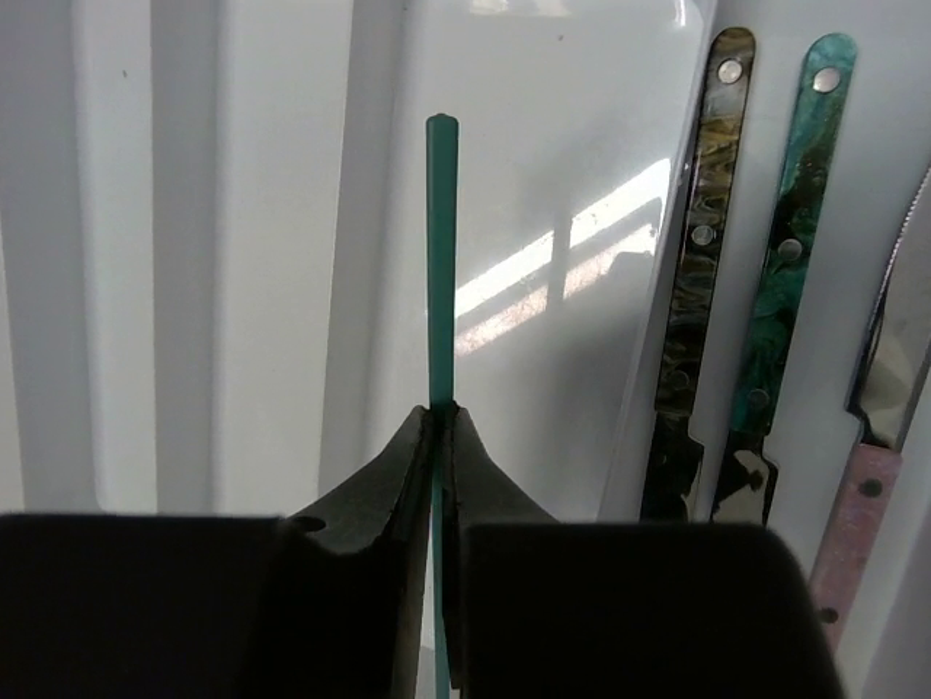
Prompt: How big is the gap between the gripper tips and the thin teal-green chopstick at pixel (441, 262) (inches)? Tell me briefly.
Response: The gap is 1.8 inches.

